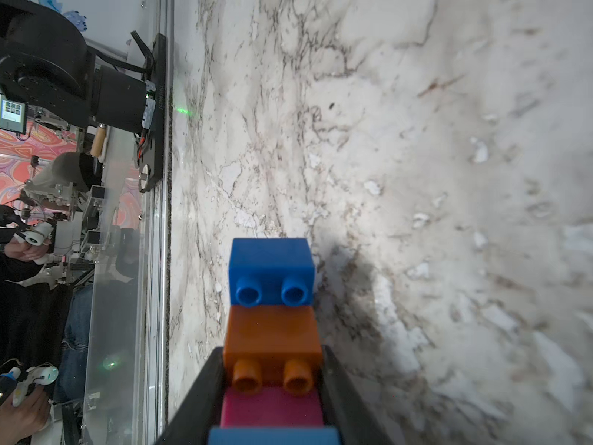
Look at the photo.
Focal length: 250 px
In this wrist-cam shot, should you move up or down to point straight at the orange brick at (271, 334)?
A. up
B. down
A
lateral offset of the orange brick at (271, 334) from the gripper fingers?
Right: 0.002 metres
